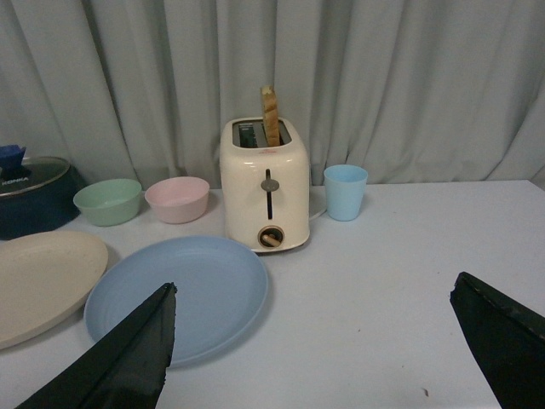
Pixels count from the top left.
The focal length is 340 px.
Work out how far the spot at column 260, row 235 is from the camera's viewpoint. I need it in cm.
50.0 centimetres
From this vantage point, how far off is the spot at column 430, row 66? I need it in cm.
59.9 centimetres
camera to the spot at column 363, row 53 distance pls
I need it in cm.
57.1 centimetres
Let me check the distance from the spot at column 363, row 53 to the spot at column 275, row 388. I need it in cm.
52.3 centimetres
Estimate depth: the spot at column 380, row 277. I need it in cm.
48.9 centimetres
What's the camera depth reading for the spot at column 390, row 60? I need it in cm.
57.9 centimetres
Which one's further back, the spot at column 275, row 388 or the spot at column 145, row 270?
The spot at column 145, row 270
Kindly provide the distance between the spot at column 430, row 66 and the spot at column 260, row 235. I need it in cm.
43.0 centimetres
